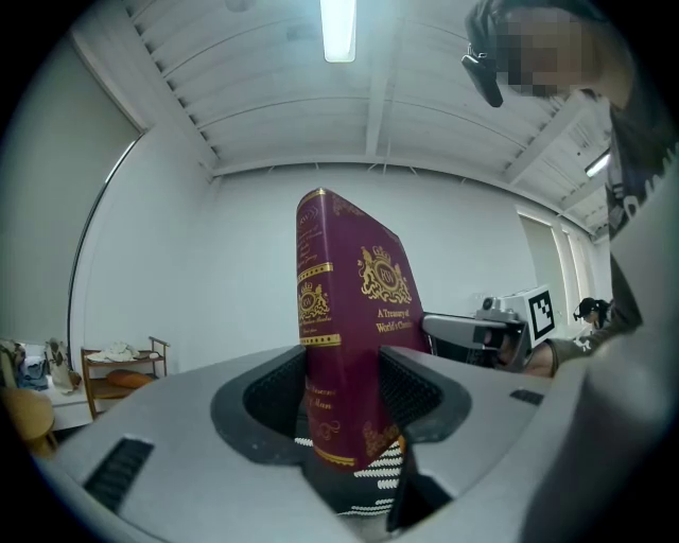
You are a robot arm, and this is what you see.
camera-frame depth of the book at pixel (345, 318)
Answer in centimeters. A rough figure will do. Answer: about 11 cm
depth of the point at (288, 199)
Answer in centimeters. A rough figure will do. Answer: about 148 cm
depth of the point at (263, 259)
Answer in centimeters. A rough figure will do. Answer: about 133 cm
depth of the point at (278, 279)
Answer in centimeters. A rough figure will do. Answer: about 128 cm
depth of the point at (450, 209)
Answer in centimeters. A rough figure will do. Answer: about 142 cm
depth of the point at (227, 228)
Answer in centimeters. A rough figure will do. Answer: about 142 cm
